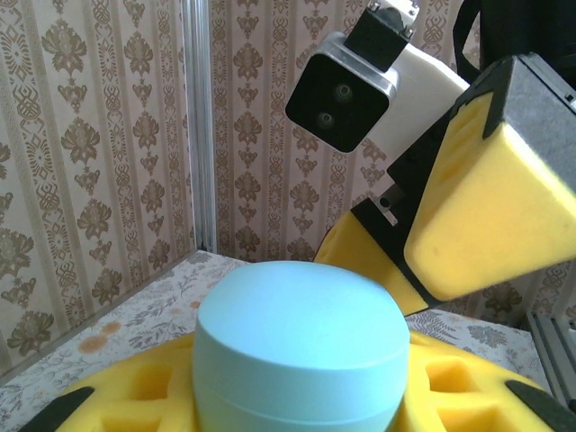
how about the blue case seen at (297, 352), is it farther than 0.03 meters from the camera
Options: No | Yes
Yes
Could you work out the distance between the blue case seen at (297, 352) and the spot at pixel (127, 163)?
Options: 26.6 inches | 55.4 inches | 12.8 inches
26.6 inches
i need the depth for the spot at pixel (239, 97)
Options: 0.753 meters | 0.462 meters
0.753 meters
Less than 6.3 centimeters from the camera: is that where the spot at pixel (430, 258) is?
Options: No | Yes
No
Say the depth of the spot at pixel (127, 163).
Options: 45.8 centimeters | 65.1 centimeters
65.1 centimeters
